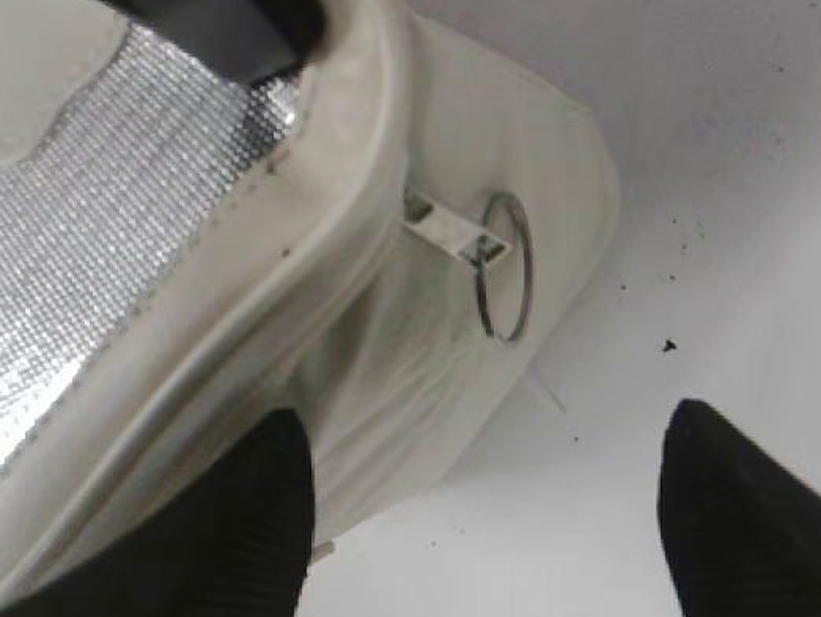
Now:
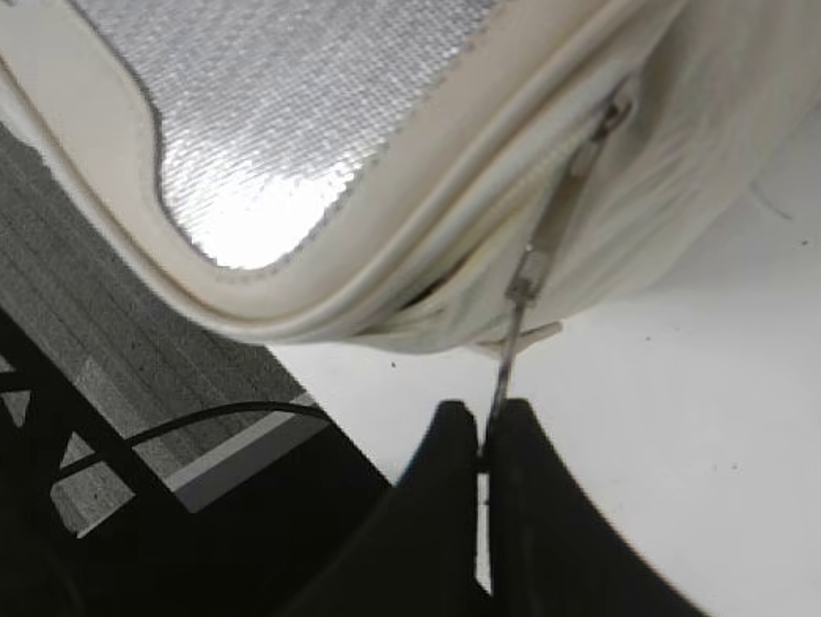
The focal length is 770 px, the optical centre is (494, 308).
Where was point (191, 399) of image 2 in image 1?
hidden
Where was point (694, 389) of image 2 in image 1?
[482, 591]
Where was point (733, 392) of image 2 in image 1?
[520, 593]
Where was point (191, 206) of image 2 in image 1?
out of view
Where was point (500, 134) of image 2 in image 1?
[159, 407]
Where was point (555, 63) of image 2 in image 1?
[217, 334]
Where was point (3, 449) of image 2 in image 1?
out of view
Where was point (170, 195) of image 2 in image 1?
out of view
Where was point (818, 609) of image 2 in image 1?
out of view
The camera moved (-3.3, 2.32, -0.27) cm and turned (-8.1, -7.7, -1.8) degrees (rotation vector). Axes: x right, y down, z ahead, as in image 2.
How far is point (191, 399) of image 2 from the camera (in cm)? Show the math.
In image 1: hidden, so can't triangulate
Depth ≈ 132.7 cm
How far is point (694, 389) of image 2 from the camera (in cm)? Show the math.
In image 1: (482, 591)
Lens distortion: small
Without the rotation = (482, 591) rotated by (8.1, 7.7, 1.8) degrees = (578, 475)
Parallax in x = 578 - 694 = -116 px
Pixels from centre = 578 - 494 = 84 px
Depth = (focal length * move right - pixels from centre * move ahead) / parallax = (770 * (-3.3) - 84 * (-0.27)) / (-116) = (-2541 - (-22.68)) / (-116) = -2518.32 / (-116) = 21.7 cm
